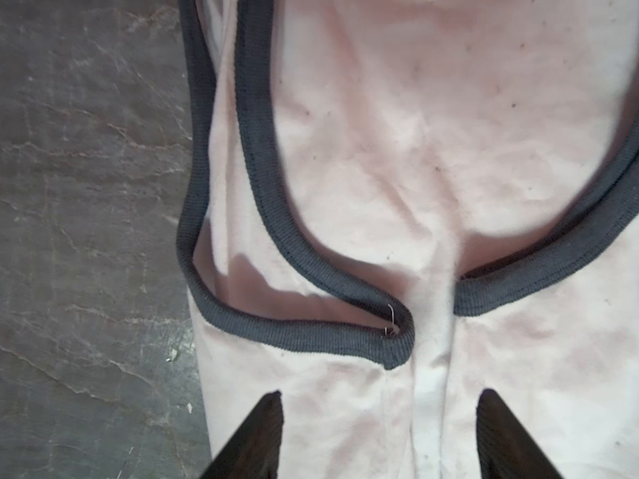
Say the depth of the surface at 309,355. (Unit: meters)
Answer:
around 0.183 meters
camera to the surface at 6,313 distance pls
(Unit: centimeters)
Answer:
around 21.6 centimeters
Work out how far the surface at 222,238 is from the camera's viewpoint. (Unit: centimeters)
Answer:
around 18.1 centimeters
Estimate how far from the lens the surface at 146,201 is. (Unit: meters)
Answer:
around 0.190 meters
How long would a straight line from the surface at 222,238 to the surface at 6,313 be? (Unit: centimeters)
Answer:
around 12.2 centimeters
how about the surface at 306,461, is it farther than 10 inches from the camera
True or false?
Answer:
false
